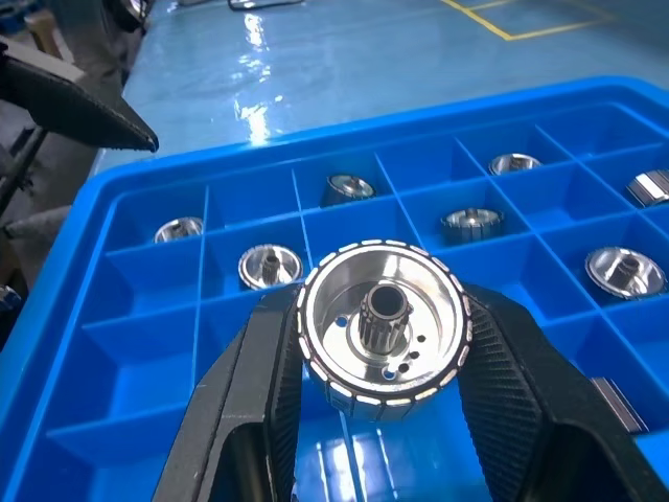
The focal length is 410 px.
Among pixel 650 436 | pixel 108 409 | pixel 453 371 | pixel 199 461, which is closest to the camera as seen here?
pixel 199 461

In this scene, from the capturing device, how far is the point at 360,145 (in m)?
0.242

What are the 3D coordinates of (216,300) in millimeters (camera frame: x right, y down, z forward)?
(-46, 22, 171)

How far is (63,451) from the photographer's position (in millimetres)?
138

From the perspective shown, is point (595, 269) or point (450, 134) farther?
point (450, 134)

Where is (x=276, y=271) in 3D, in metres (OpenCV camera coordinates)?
(-0.024, 0.011, 0.199)

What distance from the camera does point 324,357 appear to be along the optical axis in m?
0.079

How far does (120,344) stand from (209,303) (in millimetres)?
46

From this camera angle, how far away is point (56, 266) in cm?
17.3

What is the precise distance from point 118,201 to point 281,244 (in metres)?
0.097

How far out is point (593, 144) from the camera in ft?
0.819

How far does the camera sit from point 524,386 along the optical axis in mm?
64

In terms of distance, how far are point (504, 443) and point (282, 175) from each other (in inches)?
7.80

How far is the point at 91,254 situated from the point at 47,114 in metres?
0.072

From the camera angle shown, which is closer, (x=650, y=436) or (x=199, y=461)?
(x=199, y=461)

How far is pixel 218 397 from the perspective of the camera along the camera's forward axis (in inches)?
2.49

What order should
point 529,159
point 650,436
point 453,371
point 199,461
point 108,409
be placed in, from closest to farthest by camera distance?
1. point 199,461
2. point 453,371
3. point 650,436
4. point 108,409
5. point 529,159

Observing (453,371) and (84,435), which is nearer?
(453,371)

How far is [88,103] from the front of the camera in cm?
13.8

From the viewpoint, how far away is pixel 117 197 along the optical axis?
230mm

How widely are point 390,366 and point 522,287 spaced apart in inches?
5.75

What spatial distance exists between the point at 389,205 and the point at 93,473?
16.9 cm

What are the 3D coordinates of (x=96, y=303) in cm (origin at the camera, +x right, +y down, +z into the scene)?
(-10.2, 2.5, 18.2)
